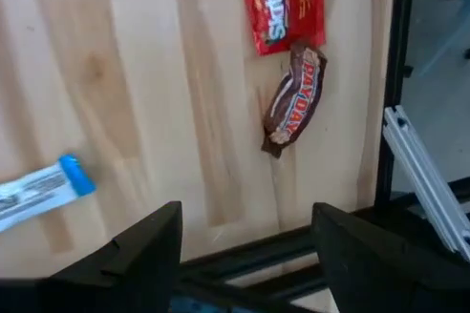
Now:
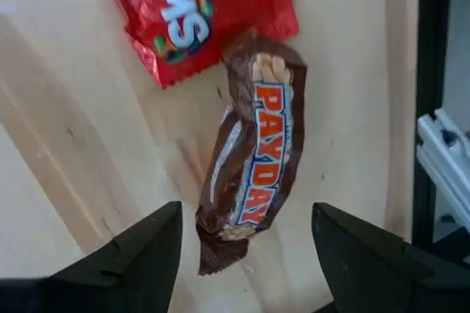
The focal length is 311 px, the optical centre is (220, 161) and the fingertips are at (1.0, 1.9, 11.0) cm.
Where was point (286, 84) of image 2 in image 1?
[316, 65]
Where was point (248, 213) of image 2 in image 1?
[289, 125]
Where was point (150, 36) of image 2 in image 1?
[261, 31]
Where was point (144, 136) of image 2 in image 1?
[242, 80]
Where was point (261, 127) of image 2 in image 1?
[303, 80]
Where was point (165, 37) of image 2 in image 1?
[267, 33]
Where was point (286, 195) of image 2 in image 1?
[308, 120]
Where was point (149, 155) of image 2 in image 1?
[241, 90]
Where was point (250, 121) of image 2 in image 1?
[298, 78]
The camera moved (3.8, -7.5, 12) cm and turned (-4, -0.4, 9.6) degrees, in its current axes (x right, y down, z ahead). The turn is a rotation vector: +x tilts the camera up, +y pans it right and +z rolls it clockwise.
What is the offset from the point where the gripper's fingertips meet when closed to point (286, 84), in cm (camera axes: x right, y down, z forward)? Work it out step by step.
Same point in image 1: (316, 65)
Lens distortion: small
With the camera's turn undone = (316, 65) rotated by (4, 0.4, -9.6) degrees = (301, 25)
Parallax in y = 25 - 84 = -59 px
Pixels from centre = 25 - 161 = -136 px
Depth = (focal length · move down - pixels from centre · move ahead) / parallax = (311 · (-7.5) - (-136) · 12) / (-59) = (-2332.5 - (-1632)) / (-59) = -700.5 / (-59) = 11.9 cm
Right of the camera = (x - centre x) · depth / focal length = (286 - 220) · 11.9 / 311 = 2.5 cm
Down from the camera = (y - centre y) · depth / focal length = (84 - 161) · 11.9 / 311 = -2.9 cm
From the fingertips = (right, down, depth) - fingertips = (2.5, -2.9, 11.9) - (1.0, 1.9, 11.0) = (1.5, -4.8, 0.9) cm
Between the fingers? no
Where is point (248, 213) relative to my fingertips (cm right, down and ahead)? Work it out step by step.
Same point in image 1: (289, 125)
Lens distortion: small
With the camera's turn undone = (289, 125) rotated by (4, 0.4, -9.6) degrees = (283, 91)
Parallax in y = 91 - 213 = -122 px
Pixels from centre = 91 - 161 = -70 px
Depth = (focal length · move down - pixels from centre · move ahead) / parallax = (311 · (-7.5) - (-70) · 12) / (-122) = (-2332.5 - (-840)) / (-122) = -1492.5 / (-122) = 12.2 cm
Right of the camera = (x - centre x) · depth / focal length = (248 - 220) · 12.2 / 311 = 1.1 cm
Down from the camera = (y - centre y) · depth / focal length = (213 - 161) · 12.2 / 311 = 2.0 cm
From the fingertips = (right, down, depth) - fingertips = (1.1, 2.0, 12.2) - (1.0, 1.9, 11.0) = (0.1, 0.1, 1.2) cm
Between the fingers? maybe
